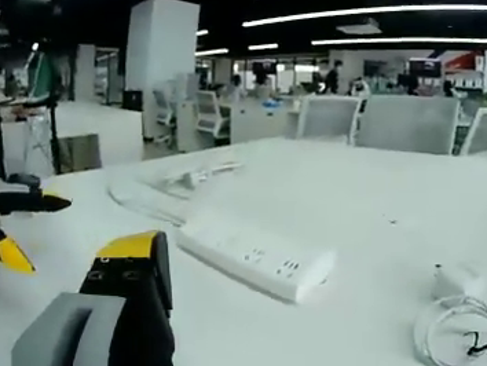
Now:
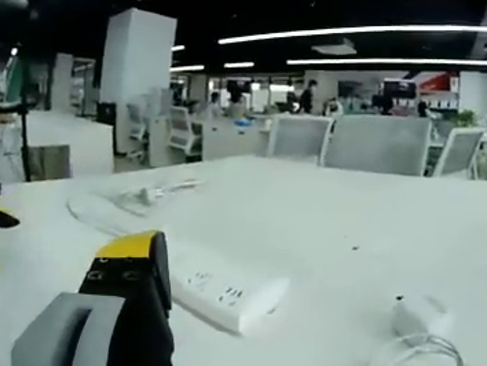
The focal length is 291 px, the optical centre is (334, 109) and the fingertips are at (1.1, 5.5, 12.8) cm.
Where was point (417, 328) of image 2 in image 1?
[454, 291]
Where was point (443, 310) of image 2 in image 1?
[476, 275]
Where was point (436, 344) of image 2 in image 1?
[471, 305]
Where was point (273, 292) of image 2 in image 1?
[323, 264]
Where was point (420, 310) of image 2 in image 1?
[456, 276]
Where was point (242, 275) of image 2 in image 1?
[294, 249]
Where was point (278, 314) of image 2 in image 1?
[329, 284]
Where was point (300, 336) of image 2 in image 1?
[350, 302]
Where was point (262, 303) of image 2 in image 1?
[315, 274]
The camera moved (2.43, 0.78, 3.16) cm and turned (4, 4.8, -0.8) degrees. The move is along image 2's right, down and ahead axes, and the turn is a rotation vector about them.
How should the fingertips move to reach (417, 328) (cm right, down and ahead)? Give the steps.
Same point in image 1: (454, 291)
Lens distortion: too large to triangulate
Depth ≈ 18.5 cm
Right of the camera ≈ 7.0 cm
Down from the camera ≈ 18.4 cm
Offset = (right, down, depth) - fingertips = (7.0, 18.4, 18.5) - (1.1, 5.5, 12.8) = (5.9, 12.9, 5.7) cm
Would closing now pinch that exact spot? no
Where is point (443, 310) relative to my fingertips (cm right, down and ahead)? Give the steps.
Same point in image 1: (476, 275)
Lens distortion: too large to triangulate
Depth ≈ 20.2 cm
Right of the camera ≈ 9.9 cm
Down from the camera ≈ 18.2 cm
Offset = (right, down, depth) - fingertips = (9.9, 18.2, 20.2) - (1.1, 5.5, 12.8) = (8.8, 12.7, 7.4) cm
Would closing now pinch that exact spot? no
